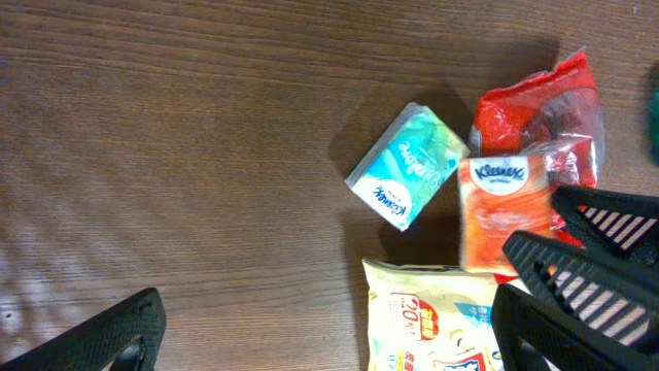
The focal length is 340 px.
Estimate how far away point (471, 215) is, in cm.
21.6
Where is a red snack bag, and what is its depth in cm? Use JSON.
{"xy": [539, 116], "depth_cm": 21.3}
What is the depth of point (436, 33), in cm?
23.8
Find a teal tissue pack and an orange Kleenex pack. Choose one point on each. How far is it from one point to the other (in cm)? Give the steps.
Teal tissue pack: pixel (396, 178), depth: about 22.7 cm
Orange Kleenex pack: pixel (505, 187), depth: about 21.3 cm
Gap across the image: about 6.7 cm
Depth gap = 22.7 - 21.3 = 1.4 cm
Distance = sqrt(gap across the image^2 + depth gap^2) = sqrt(6.7^2 + 1.4^2) = 6.8 cm
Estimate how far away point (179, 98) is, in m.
0.22
